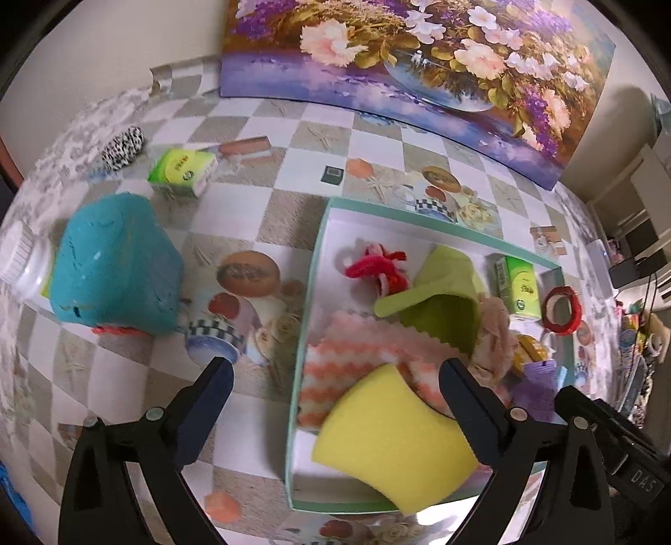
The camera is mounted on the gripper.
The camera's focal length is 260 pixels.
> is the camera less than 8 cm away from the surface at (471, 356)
No
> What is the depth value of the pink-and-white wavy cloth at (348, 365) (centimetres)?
Its depth is about 16.8 cm.
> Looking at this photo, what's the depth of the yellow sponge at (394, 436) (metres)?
The camera is 0.125 m from the yellow sponge at (394, 436).
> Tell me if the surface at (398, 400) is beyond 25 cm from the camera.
No
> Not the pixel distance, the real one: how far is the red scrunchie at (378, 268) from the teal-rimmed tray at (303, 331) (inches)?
Roughly 2.9 in.
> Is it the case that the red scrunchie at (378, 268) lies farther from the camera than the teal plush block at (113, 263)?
Yes
